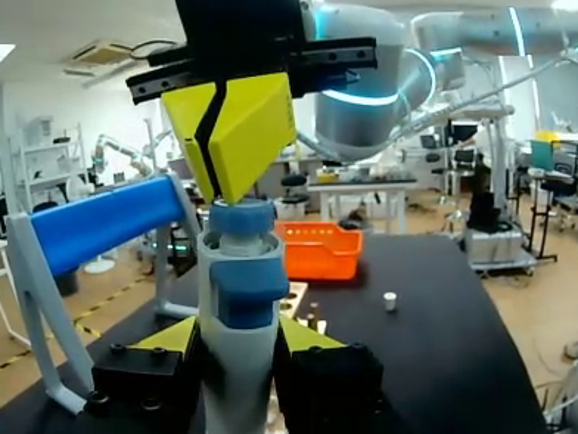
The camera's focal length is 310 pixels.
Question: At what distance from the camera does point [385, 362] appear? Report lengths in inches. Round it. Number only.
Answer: 16

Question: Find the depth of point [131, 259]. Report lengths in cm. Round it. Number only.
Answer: 299

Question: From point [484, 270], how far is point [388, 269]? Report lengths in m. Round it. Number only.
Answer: 1.88

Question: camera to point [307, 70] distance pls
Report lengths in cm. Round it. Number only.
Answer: 15

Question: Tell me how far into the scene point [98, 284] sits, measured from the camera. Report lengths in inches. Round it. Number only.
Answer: 93

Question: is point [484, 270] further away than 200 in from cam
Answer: No.

